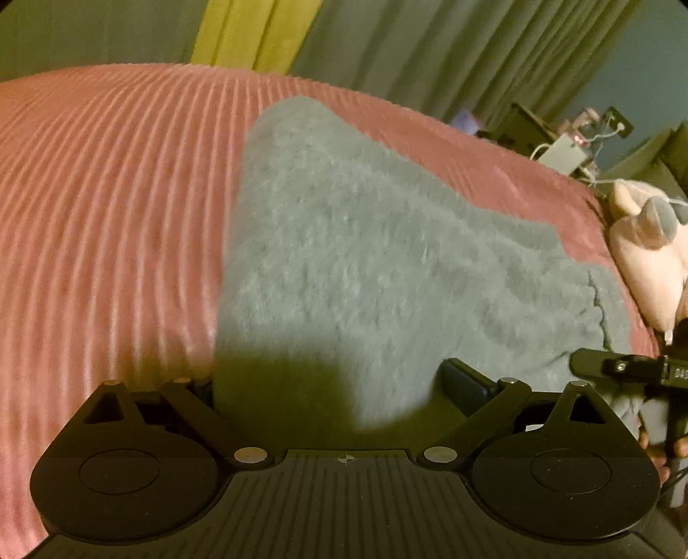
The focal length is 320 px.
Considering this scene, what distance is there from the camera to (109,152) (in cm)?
16.9

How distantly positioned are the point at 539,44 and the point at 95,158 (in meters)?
1.627

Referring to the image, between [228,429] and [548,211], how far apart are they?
0.549 meters

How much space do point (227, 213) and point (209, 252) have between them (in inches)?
1.26

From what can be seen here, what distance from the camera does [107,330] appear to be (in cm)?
12.0

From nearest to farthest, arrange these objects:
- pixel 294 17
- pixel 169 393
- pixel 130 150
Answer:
pixel 169 393, pixel 130 150, pixel 294 17

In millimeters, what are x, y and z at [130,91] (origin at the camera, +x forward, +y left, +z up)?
(213, 200, 178)

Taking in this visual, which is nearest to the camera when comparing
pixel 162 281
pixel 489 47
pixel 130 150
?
pixel 162 281

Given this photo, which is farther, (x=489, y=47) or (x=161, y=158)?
(x=489, y=47)

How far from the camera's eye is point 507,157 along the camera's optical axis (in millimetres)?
503

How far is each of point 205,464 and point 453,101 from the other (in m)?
1.468

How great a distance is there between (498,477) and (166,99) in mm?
329

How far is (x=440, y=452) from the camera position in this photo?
0.200 ft

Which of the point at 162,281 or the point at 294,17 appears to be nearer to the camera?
the point at 162,281

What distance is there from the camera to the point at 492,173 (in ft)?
1.340

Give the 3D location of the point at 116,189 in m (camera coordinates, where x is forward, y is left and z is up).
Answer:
(0.158, 0.142, 0.057)

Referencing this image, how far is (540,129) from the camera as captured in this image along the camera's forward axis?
1.154 m

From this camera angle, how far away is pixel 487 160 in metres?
0.438

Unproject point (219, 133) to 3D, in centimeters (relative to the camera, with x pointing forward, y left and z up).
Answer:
(22.3, 9.9, 11.7)

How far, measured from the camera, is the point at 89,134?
0.168m

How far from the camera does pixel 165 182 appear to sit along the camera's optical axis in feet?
0.581

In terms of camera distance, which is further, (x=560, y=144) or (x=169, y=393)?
(x=560, y=144)

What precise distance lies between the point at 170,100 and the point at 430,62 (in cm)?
114.9
